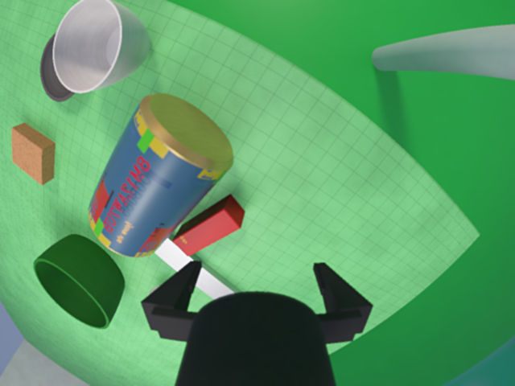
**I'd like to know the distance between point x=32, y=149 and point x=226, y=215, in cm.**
Approximately 23.2 cm

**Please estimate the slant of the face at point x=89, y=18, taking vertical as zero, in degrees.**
Approximately 8 degrees

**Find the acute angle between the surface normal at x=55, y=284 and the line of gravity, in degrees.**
Approximately 86 degrees

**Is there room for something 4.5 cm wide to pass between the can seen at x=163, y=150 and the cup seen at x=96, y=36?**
No

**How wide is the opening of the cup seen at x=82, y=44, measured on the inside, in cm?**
Approximately 6.5 cm

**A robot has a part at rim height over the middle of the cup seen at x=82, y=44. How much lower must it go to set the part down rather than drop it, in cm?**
Approximately 5.3 cm

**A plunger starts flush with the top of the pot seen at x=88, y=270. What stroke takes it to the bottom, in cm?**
Approximately 6.2 cm

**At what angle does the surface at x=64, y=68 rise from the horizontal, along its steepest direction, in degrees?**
Approximately 88 degrees

